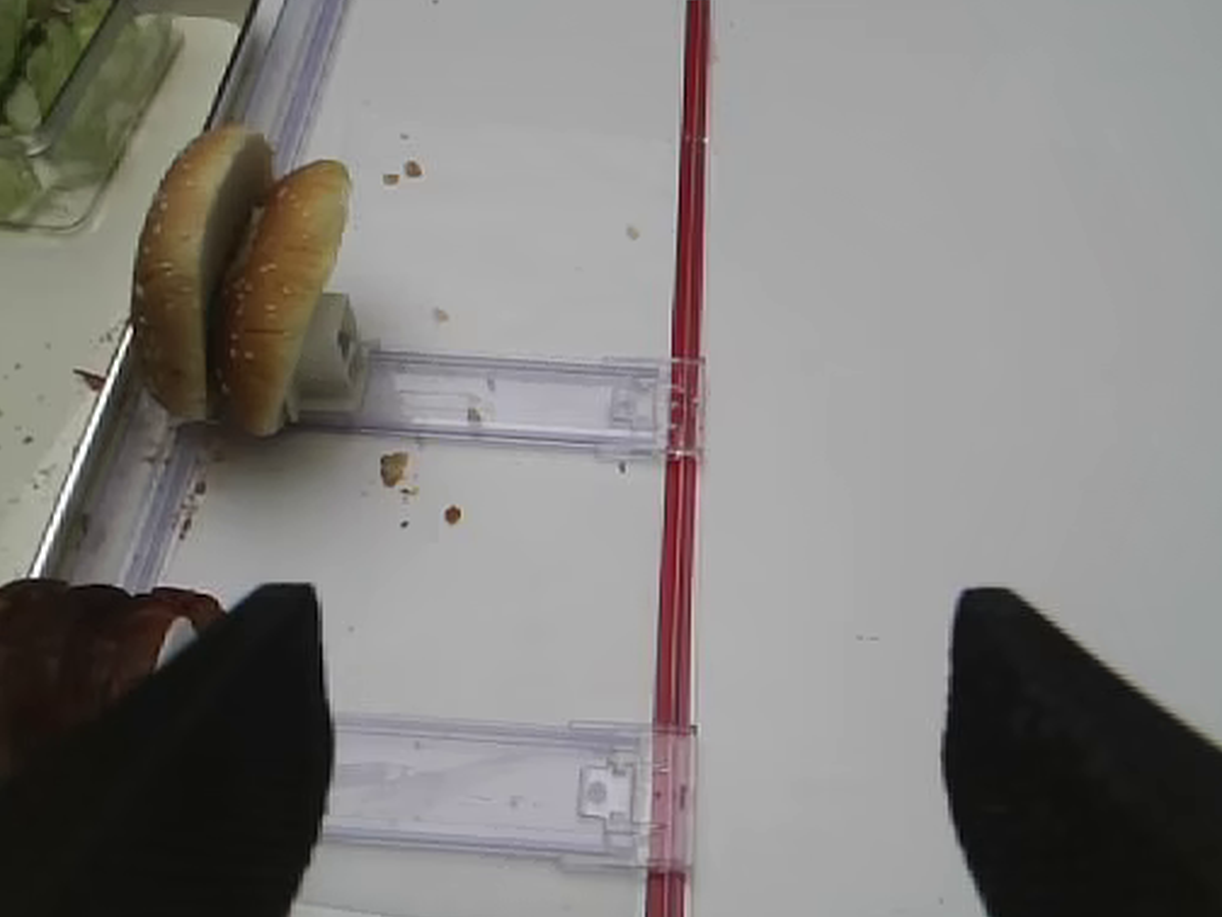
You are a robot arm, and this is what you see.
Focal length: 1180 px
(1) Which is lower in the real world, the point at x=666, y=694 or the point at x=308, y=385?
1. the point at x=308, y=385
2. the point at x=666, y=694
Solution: 2. the point at x=666, y=694
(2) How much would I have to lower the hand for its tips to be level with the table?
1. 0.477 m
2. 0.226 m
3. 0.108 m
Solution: 2. 0.226 m
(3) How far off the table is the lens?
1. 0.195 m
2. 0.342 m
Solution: 2. 0.342 m
